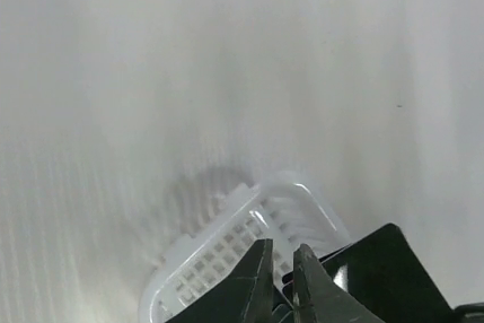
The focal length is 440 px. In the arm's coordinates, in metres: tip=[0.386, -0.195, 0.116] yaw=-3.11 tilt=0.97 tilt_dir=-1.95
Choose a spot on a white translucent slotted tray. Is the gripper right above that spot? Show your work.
White translucent slotted tray: at (280, 209)
Where the gripper would land: (191, 232)
Offset right in the image ≈ 0.053 m
Offset up in the image ≈ 0.010 m
Image right, in the arm's axes = (cos(yaw), sin(yaw)) = (cos(-3.11), sin(-3.11)) = (-1.000, -0.032)
Image up, in the arm's axes = (-sin(yaw), cos(yaw)) = (0.032, -1.000)
Move = offset right × image right + offset up × image up = 0.053 × (-1.000, -0.032) + 0.010 × (0.032, -1.000) = (-0.053, -0.012) m
Goal = tip + move = (0.386, -0.195) + (-0.053, -0.012) = (0.333, -0.207) m
Distance to move = √((-0.053)² + (-0.012)²) = 0.054 m
Lined up (within 0.02 m)? 0.054 ≥ 0.02, so no
